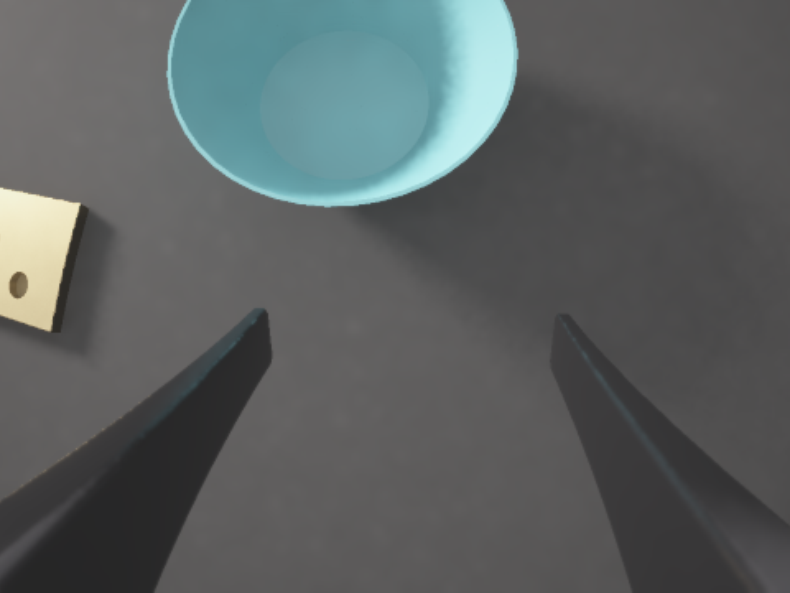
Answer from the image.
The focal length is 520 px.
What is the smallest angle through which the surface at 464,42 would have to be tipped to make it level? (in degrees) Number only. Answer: 65
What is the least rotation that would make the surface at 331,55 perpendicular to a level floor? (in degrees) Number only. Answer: 90
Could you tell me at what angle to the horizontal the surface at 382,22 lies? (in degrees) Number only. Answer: 60
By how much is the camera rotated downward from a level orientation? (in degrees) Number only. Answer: 84
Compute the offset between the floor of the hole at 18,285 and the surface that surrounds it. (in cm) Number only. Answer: 0.8
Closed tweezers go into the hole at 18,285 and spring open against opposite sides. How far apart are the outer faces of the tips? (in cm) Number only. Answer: 1.6
